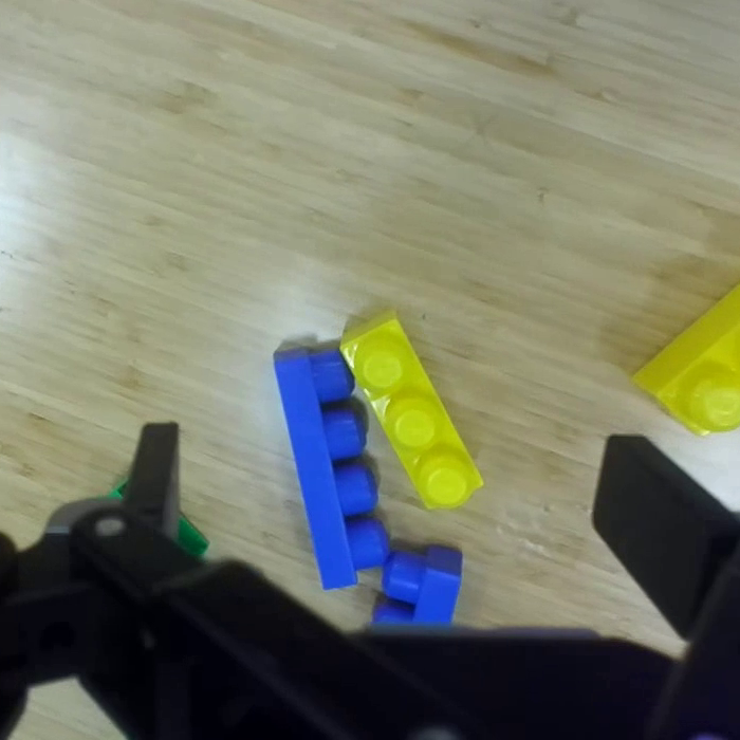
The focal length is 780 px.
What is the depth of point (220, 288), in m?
0.424
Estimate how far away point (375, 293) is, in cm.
40.9
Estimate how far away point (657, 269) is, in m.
0.384
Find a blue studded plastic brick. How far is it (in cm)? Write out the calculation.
Location: (327, 429)
Endpoints: (311, 352), (357, 569)
Apparent size = √((357 - 311)² + (569 - 352)²) = 222 px
Real size ≈ 11.1 cm
Distance = focal length · real size / apparent size = 780 · 11.1 / 222 = 39.0 cm
